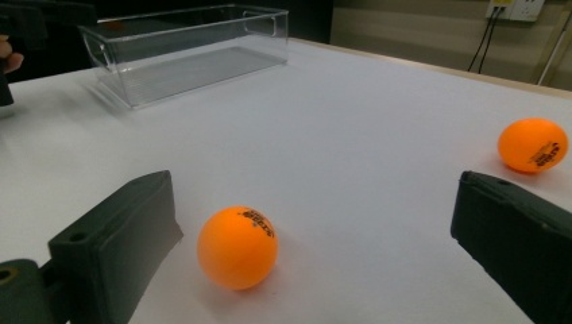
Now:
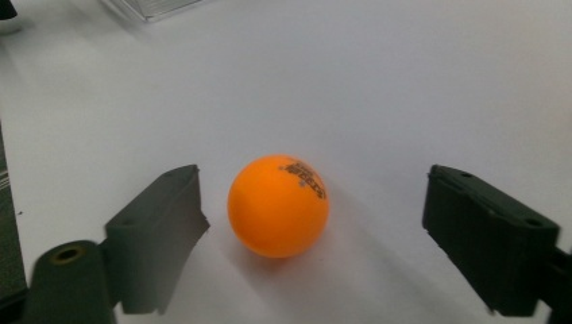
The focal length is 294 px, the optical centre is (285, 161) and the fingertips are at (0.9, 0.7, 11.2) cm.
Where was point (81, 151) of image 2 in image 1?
[64, 215]
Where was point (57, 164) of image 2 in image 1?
[40, 226]
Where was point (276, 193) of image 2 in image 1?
[234, 232]
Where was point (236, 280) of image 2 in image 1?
[200, 312]
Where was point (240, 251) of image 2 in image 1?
[205, 288]
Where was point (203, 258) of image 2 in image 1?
[170, 293]
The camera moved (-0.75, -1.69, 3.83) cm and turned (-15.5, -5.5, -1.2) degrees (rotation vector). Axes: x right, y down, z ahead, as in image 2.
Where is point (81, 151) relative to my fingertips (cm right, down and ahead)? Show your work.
In image 1: (64, 215)
Lens distortion: small
With the camera's turn undone = (64, 215) rotated by (15.5, 5.5, 1.2) degrees = (107, 130)
Shift in x = 107 - 81 = 26 px
Pixels from centre = 107 - 285 = -178 px
Depth = (focal length * move right - pixels from centre * move ahead) / shift = (294 * (-0.75) - (-178) * 3.83) / 26 = (-220.5 - (-681.74)) / 26 = 461.24 / 26 = 17.7 cm
Right of the camera = (x - centre x) * depth / focal length = (81 - 285) * 17.7 / 294 = -12.3 cm
Down from the camera = (y - centre y) * depth / focal length = (151 - 161) * 17.7 / 294 = -0.6 cm
Offset = (right, down, depth) - fingertips = (-12.3, -0.6, 17.7) - (0.9, 0.7, 11.2) = (-13.2, -1.3, 6.5) cm
Between the fingers? no
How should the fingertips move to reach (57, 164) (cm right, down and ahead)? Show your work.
In image 1: (40, 226)
Lens distortion: small
With the camera's turn undone = (40, 226) rotated by (15.5, 5.5, 1.2) degrees = (88, 139)
Shift in x = 88 - 57 = 31 px
Pixels from centre = 88 - 285 = -197 px
Depth = (focal length * move right - pixels from centre * move ahead) / shift = (294 * (-0.75) - (-197) * 3.83) / 31 = (-220.5 - (-754.51)) / 31 = 534.01 / 31 = 17.2 cm
Right of the camera ≈ -13.5 cm
Down from the camera ≈ 0.2 cm
Offset = (right, down, depth) - fingertips = (-13.5, 0.2, 17.2) - (0.9, 0.7, 11.2) = (-14.4, -0.5, 6.0) cm
Between the fingers? no
